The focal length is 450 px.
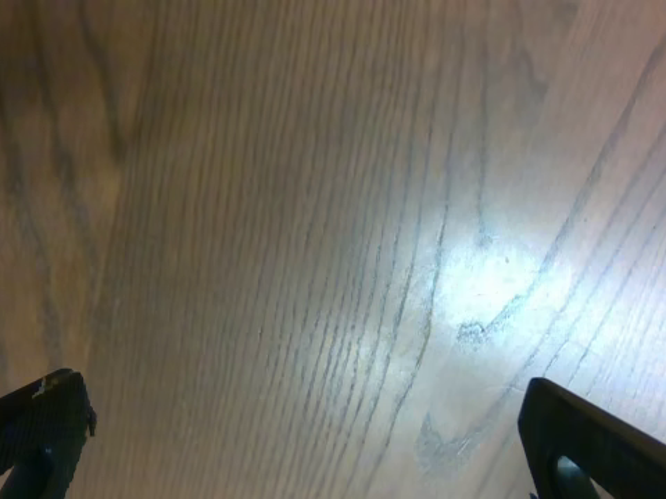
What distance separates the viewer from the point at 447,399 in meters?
0.255

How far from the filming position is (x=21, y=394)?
2.91 inches

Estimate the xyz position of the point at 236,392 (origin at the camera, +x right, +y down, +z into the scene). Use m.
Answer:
(-0.050, 0.073, 0.227)

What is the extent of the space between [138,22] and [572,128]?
0.673 feet

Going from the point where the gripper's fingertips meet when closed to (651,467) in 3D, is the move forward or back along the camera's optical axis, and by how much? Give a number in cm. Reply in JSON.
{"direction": "back", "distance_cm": 3.0}

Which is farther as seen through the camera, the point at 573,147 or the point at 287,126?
the point at 573,147

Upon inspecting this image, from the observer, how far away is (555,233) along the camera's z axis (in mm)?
241

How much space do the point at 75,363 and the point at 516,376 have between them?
233mm

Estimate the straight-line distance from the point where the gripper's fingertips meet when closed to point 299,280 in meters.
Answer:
0.125

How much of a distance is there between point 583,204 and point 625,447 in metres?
0.198

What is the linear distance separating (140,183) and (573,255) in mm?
221

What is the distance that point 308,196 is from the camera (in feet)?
0.685

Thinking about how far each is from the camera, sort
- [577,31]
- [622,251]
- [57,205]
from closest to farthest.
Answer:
[57,205] → [577,31] → [622,251]

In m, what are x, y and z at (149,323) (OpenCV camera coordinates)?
(-0.088, 0.035, 0.208)

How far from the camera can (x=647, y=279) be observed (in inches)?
10.28

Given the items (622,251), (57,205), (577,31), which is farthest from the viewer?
(622,251)

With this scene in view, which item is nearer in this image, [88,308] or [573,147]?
[88,308]

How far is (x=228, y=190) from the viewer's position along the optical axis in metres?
0.200

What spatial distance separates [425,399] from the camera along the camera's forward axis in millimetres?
252

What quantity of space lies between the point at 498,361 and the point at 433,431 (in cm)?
5.4

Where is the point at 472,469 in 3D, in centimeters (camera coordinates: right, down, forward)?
(8.2, 13.0, 27.1)

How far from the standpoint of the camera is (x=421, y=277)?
23.2cm

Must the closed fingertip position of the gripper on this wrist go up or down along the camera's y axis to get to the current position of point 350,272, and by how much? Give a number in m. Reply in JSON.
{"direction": "up", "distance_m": 0.023}

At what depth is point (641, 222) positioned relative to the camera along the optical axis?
25.1 cm

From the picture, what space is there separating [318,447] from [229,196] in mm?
144

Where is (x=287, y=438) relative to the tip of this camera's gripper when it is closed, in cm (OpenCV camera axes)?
(-1.7, 6.7, 14.5)

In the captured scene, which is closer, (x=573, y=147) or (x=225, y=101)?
(x=225, y=101)
